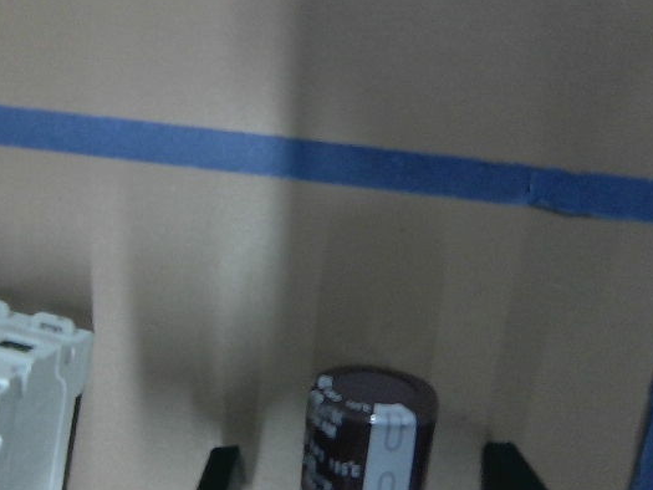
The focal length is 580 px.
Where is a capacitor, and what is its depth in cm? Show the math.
Position in the image: (371, 416)
Opposite edges: (302, 461), (425, 472)
Span in pixels = sqrt((425 - 302)^2 + (472 - 461)^2) = 123 px
Physical span ≈ 2.7 cm
Distance from the camera = focal length * physical span / span in pixels = 580 * 2.7 / 123 = 12.7 cm
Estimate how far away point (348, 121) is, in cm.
13.7
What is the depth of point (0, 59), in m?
0.14
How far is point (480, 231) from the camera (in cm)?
13.9
